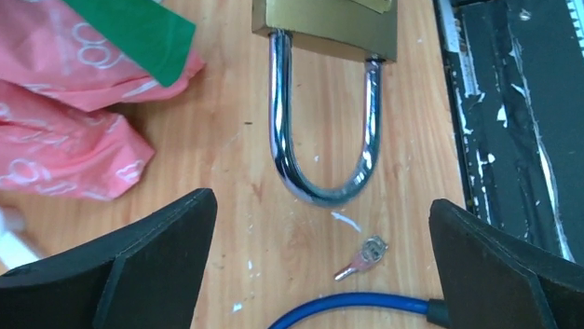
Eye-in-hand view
To touch the brass padlock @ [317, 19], would the camera have to travel farther than the key @ [366, 259] is from it?
no
If you cropped rows off the bottom of the photo one at a time, which of the key @ [366, 259] or the brass padlock would disappear first?
the key
